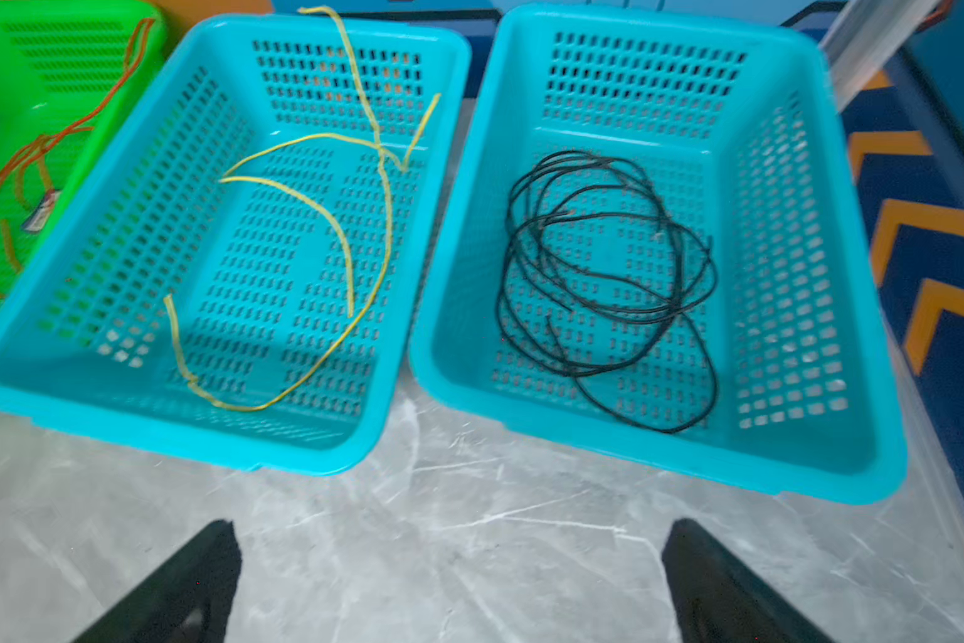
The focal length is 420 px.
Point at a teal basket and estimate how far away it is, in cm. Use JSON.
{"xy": [704, 98], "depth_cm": 40.2}
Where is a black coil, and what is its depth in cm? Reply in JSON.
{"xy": [561, 281], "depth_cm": 37.2}
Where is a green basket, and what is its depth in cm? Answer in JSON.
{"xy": [1, 69], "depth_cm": 47.2}
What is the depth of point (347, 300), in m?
0.381
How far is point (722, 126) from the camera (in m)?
0.414
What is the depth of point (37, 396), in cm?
24.8
